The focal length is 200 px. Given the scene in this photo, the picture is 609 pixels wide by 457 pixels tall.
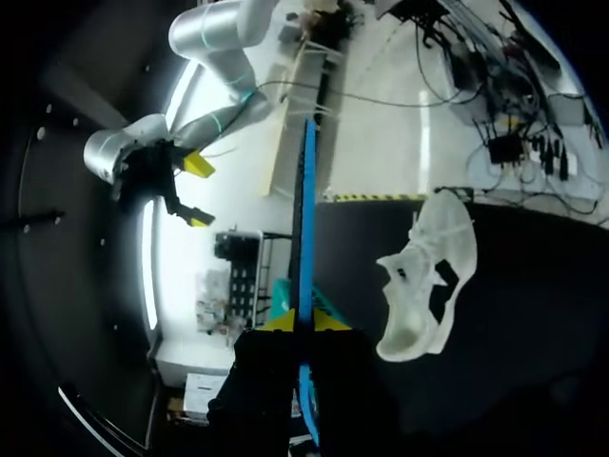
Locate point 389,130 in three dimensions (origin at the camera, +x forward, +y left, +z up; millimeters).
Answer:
(1530, -760, 925)

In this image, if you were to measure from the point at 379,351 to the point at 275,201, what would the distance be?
3.010 metres

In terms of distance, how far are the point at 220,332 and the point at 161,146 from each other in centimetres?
377.2

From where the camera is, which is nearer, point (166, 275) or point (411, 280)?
point (411, 280)

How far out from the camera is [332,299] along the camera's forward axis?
0.653 m

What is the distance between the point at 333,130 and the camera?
264.5 centimetres

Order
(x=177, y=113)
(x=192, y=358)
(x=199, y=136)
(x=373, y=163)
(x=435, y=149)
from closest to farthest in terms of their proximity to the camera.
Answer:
(x=199, y=136), (x=435, y=149), (x=373, y=163), (x=177, y=113), (x=192, y=358)

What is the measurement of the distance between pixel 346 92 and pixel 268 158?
1.552 m

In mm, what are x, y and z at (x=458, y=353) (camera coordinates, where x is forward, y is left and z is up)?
(216, -254, -200)

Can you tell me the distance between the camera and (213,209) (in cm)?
283.3

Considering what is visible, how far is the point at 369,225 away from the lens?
1.712 ft

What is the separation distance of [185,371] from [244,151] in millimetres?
3849

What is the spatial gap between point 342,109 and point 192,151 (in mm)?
2850

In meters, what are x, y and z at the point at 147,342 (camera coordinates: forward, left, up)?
(2.313, 2.755, -1.902)

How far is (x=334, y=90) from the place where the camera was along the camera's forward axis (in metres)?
2.721

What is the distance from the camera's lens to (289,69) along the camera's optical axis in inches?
109.94

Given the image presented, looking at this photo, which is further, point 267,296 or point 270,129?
point 267,296

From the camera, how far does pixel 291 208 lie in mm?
3240

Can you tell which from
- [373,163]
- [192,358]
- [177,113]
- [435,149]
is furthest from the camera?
[192,358]

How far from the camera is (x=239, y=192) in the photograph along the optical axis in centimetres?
291.7

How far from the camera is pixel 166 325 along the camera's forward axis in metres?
2.819

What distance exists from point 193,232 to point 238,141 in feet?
5.192
